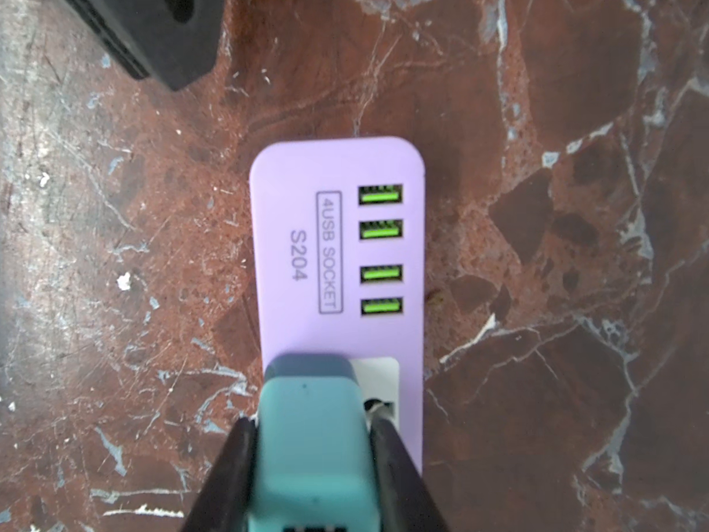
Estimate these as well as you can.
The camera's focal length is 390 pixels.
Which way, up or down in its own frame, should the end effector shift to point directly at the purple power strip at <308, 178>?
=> Up.
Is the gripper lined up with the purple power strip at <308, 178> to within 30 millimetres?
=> No.
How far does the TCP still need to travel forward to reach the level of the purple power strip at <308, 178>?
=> About 4 centimetres.
